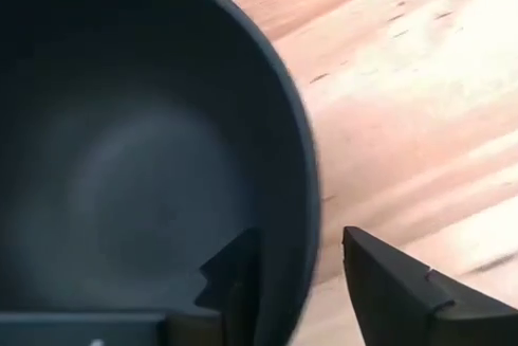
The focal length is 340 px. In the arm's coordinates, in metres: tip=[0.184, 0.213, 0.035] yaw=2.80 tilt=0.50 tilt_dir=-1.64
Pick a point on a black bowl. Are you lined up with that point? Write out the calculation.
Black bowl: at (124, 144)
Spot straight below the gripper: (305, 245)
Gap right in the image ~ -0.076 m
Gap up in the image ~ 0.040 m
Image right, in the arm's axes = (cos(yaw), sin(yaw)) = (cos(2.80), sin(2.80)) = (-0.942, 0.335)
Image up, in the arm's axes = (-sin(yaw), cos(yaw)) = (-0.335, -0.942)
Move = gap right * image right + gap up * image up = -0.076 * (-0.942, 0.335) + 0.040 * (-0.335, -0.942) = (0.058, -0.063) m
New position = tip + move = (0.184, 0.213) + (0.058, -0.063) = (0.242, 0.150) m
Length of the move = sqrt(0.058**2 + (-0.063)**2) = 0.086 m
Lined up (within 0.02 m)? 0.086 >= 0.02, so no
